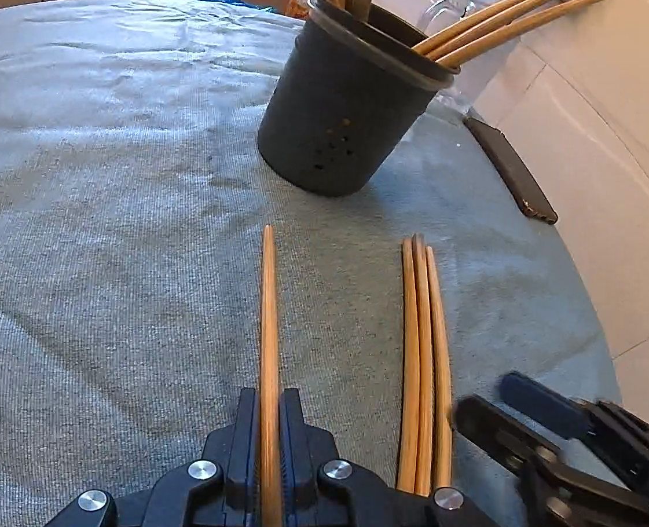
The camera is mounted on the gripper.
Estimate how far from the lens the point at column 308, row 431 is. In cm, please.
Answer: 9.4 centimetres from the camera.
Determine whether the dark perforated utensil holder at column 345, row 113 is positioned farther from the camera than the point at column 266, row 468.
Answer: yep
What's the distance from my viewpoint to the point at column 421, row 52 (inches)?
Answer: It's roughly 6.4 inches from the lens.
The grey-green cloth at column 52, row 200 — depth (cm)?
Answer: I'd say 12.7 centimetres.
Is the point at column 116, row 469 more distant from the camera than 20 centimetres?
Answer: nope
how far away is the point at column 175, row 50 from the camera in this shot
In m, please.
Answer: It's about 0.243 metres away.
